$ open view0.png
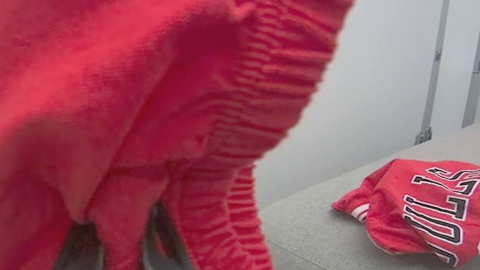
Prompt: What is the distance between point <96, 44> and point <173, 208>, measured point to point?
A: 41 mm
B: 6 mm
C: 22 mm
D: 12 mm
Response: A

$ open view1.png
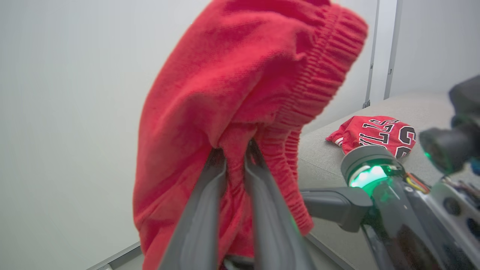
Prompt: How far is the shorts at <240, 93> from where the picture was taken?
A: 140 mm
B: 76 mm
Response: B

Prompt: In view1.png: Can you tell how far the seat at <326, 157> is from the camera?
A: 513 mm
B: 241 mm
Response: A

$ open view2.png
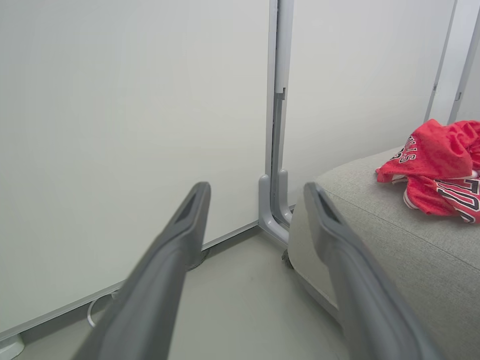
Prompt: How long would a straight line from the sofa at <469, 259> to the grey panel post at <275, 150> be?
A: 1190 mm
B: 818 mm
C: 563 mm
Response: C

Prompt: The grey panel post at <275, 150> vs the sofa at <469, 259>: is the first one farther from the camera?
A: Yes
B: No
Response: A

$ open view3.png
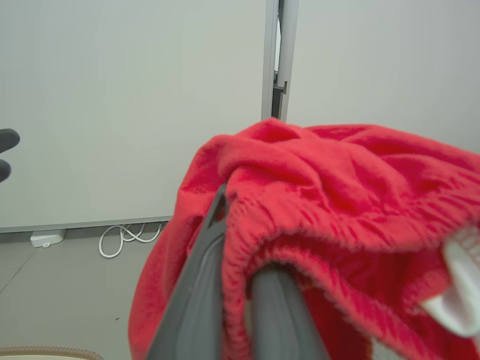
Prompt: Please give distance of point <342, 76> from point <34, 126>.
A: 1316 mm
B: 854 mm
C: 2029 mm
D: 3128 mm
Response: B

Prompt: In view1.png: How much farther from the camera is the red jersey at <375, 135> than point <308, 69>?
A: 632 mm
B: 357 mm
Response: B

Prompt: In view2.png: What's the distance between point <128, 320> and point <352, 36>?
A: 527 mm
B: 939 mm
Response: B

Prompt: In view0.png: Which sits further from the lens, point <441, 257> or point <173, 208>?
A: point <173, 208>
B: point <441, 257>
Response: B

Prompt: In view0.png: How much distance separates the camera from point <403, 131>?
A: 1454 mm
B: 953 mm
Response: A

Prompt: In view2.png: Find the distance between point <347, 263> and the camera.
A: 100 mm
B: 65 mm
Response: B

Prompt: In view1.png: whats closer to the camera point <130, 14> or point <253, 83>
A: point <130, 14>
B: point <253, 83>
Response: B

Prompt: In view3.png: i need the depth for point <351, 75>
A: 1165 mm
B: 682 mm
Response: B

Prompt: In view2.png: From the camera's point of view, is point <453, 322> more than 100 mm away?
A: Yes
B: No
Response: A

